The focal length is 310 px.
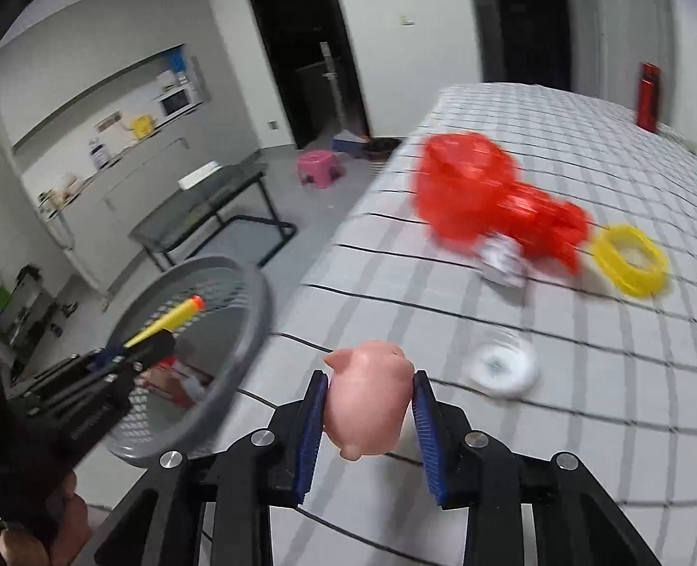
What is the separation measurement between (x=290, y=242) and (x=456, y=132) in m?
1.329

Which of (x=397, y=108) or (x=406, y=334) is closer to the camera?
(x=406, y=334)

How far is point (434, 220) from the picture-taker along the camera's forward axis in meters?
0.223

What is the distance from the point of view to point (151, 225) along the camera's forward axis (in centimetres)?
135.7

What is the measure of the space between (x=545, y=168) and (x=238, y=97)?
3.096 metres

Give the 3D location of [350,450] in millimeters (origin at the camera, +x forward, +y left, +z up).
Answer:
(98, 0, -60)

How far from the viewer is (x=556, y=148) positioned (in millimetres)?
332

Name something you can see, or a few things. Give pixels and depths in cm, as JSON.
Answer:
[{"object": "pink pig toy", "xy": [369, 399], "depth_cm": 10.1}, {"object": "checked tabletop", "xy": [590, 395], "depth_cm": 12.3}]

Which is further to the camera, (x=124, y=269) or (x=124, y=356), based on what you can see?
(x=124, y=269)

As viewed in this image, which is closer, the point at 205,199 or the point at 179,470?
the point at 179,470

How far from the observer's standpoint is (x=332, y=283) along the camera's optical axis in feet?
0.759

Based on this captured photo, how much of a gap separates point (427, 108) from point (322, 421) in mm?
2440

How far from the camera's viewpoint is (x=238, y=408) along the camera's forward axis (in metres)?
0.173

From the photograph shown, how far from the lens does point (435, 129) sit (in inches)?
16.90

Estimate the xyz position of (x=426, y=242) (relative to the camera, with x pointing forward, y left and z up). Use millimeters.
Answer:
(240, -63, 33)

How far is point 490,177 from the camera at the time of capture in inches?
8.06

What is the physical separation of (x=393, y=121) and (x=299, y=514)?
2.568m

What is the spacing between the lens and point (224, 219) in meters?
2.074
